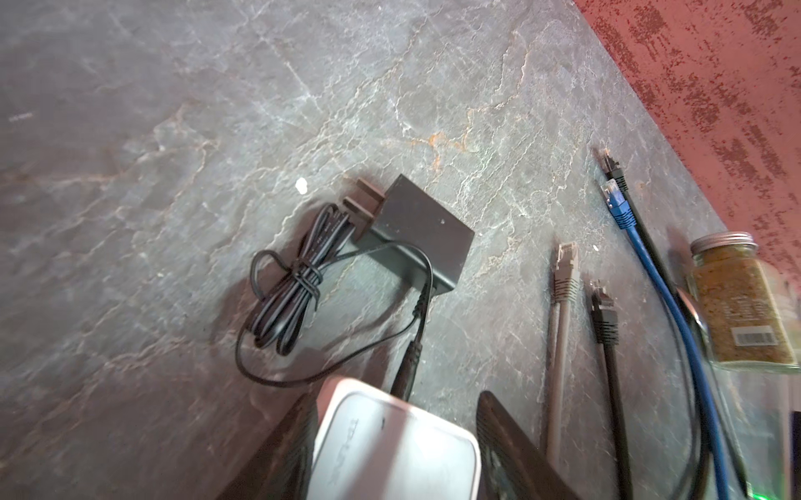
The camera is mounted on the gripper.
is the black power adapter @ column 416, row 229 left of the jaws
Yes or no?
No
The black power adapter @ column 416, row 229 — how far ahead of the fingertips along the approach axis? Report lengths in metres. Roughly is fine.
0.06 metres
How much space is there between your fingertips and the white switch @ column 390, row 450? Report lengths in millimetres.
11 millimetres
